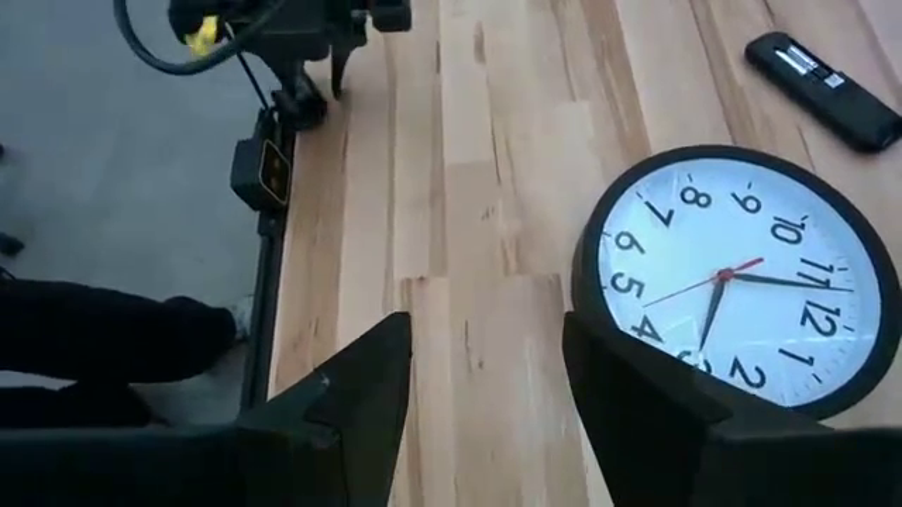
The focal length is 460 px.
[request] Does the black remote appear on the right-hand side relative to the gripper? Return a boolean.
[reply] True
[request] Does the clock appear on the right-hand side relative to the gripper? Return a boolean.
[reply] True
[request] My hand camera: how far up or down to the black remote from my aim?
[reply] Up 3.4 centimetres.
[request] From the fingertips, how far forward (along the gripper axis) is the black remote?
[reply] 28.9 centimetres.
